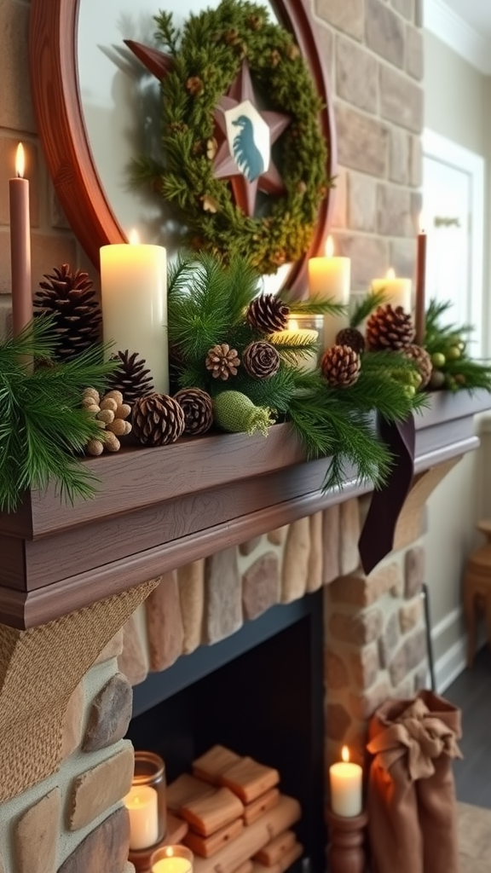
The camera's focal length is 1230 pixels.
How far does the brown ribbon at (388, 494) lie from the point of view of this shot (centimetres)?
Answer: 170.9cm.
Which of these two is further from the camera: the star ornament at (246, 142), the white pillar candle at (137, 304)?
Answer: The star ornament.
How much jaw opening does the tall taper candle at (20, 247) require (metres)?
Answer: 0.020m.
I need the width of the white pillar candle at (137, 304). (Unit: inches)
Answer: 2.9in.
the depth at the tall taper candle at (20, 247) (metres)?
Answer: 1.253m.
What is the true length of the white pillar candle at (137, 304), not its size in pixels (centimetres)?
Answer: 17.4cm.
